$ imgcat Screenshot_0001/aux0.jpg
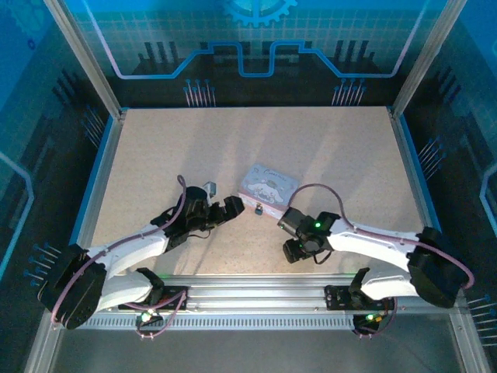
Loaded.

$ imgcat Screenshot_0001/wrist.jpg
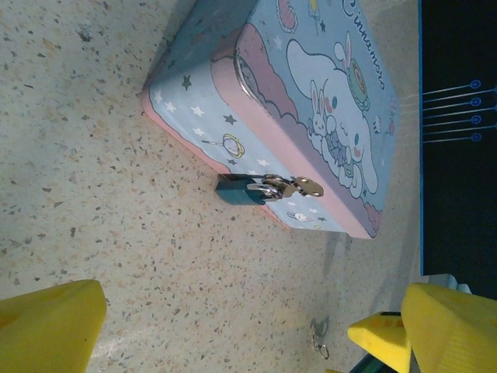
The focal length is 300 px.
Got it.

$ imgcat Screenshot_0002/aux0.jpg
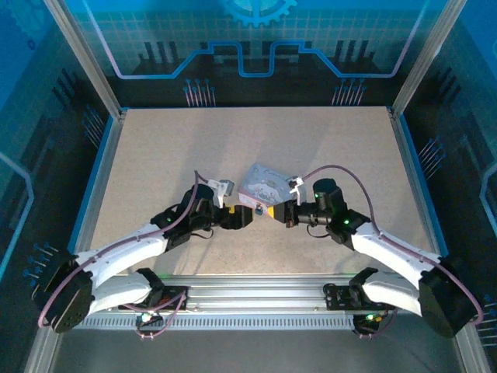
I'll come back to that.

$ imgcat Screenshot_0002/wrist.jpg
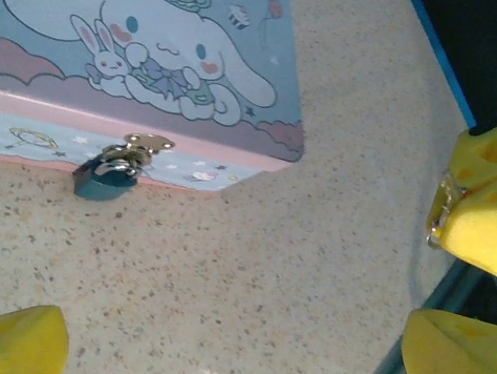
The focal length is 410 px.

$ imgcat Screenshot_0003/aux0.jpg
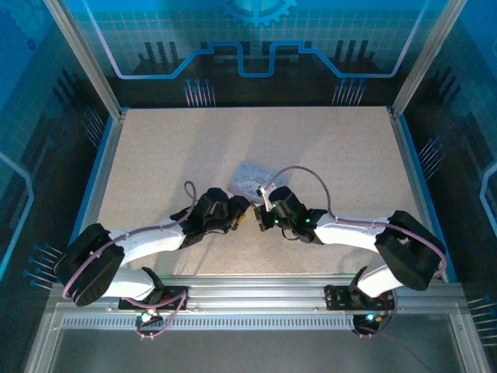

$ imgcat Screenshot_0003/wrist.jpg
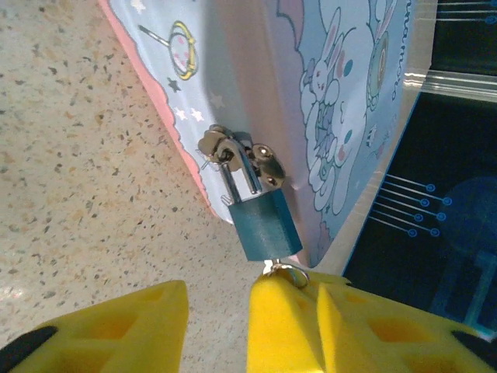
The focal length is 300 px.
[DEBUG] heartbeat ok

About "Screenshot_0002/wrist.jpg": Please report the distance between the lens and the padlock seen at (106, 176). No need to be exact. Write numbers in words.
Twenty centimetres

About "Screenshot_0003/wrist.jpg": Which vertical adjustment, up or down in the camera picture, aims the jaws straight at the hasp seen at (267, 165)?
Up

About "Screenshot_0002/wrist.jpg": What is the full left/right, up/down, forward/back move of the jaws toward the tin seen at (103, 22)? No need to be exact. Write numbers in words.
Left: five centimetres, up: five centimetres, forward: eleven centimetres

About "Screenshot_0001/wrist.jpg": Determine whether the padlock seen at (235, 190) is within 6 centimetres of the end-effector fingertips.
No

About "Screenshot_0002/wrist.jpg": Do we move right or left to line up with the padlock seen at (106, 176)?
Left

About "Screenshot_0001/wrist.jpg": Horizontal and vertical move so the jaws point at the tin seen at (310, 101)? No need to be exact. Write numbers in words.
Right: three centimetres, up: four centimetres

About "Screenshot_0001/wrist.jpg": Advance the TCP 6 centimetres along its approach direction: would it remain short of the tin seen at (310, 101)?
Yes

